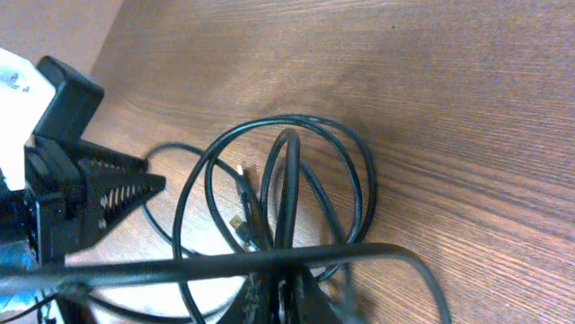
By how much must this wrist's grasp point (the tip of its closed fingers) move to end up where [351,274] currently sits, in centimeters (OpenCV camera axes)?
(5.0, 5.0, 12.4)

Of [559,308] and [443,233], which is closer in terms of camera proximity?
[559,308]

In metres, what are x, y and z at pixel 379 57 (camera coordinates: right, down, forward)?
(0.085, -0.094, 0.262)

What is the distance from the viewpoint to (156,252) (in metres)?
0.371

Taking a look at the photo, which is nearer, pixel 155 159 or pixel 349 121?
pixel 349 121

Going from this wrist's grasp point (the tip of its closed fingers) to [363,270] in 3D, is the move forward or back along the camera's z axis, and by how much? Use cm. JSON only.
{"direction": "forward", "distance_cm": 12.0}

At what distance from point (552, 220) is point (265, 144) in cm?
23.3

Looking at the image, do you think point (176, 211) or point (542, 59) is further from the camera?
point (176, 211)

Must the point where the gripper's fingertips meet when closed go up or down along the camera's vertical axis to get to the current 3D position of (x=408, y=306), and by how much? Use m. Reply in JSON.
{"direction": "down", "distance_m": 0.061}

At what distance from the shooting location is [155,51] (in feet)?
1.866

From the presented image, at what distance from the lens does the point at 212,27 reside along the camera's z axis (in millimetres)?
462

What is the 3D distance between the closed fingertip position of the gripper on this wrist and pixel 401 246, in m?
0.137

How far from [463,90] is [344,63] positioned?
111 mm

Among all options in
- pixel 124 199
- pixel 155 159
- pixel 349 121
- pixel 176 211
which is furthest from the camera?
pixel 155 159

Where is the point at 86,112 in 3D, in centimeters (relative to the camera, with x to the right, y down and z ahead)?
(-13.3, -3.3, 19.4)

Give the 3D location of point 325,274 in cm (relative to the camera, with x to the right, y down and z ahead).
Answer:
(3.2, 8.9, 22.8)

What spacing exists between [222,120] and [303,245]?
198 millimetres

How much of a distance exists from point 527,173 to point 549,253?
46 mm

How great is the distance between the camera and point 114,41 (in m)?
0.743

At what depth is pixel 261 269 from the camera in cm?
7.9

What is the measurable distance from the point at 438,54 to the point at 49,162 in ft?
0.968

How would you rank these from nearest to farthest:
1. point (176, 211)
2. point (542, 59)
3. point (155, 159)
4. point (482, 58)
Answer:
point (542, 59) → point (482, 58) → point (176, 211) → point (155, 159)

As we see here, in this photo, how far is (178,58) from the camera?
0.502 metres

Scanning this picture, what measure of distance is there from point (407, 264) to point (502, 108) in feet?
0.401

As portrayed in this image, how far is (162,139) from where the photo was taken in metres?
0.448

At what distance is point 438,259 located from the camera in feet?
0.619

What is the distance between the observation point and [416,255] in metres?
0.193
